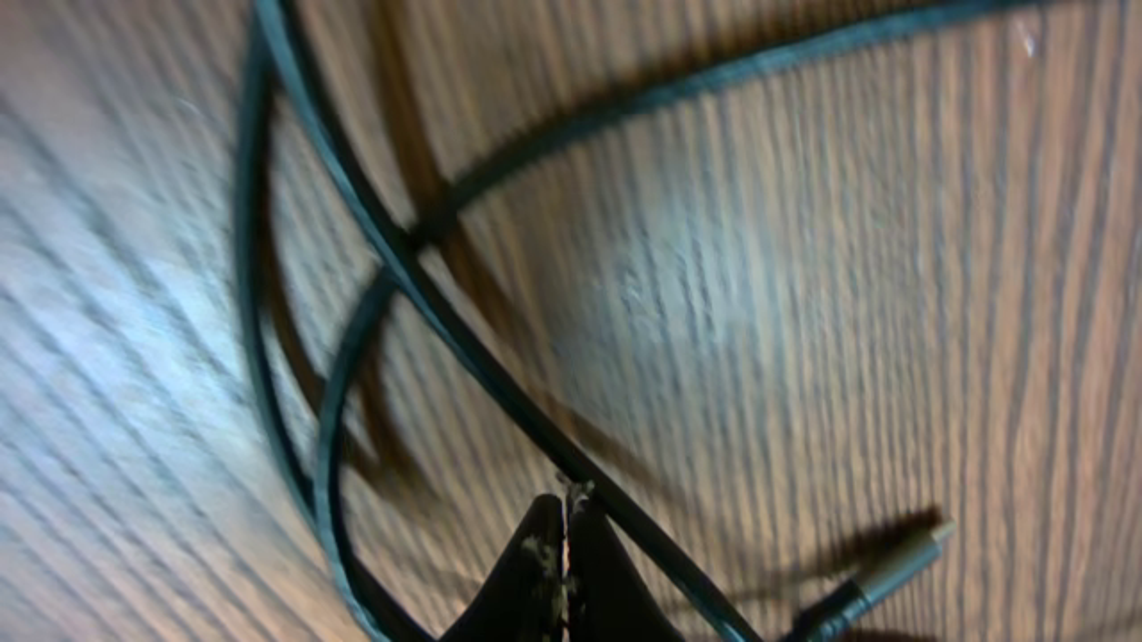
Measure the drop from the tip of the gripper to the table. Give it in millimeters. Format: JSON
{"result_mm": 20}
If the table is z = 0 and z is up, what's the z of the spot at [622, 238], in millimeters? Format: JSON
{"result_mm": 0}
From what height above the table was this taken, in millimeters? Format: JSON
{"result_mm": 94}
